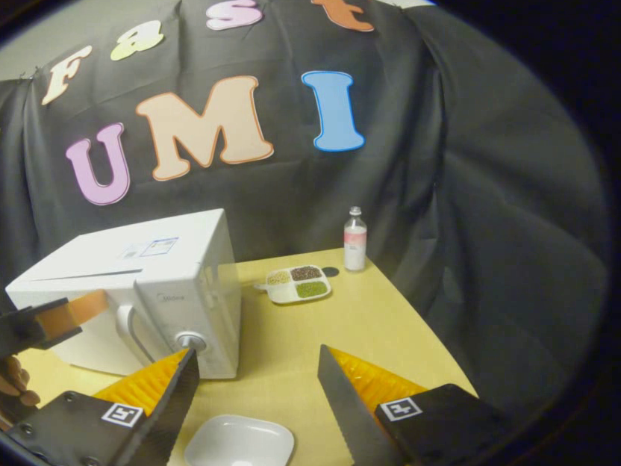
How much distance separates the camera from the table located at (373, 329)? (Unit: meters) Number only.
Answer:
0.419
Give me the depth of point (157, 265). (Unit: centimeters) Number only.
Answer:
23.6
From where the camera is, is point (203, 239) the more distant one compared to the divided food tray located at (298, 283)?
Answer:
No
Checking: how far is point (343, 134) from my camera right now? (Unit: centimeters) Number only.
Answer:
64.3
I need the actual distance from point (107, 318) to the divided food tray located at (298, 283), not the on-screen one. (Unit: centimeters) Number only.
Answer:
43.9
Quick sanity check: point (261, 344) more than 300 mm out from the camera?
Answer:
Yes
